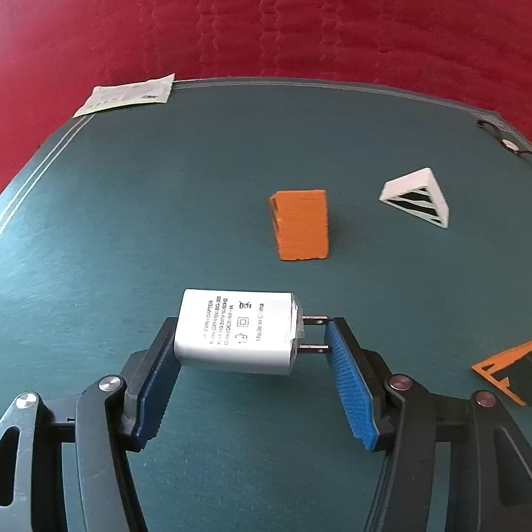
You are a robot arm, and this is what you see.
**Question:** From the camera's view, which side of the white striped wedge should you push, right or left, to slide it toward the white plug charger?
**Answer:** right

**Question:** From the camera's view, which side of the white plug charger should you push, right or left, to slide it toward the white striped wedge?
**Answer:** left

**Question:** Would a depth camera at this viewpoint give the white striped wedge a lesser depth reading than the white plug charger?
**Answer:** no

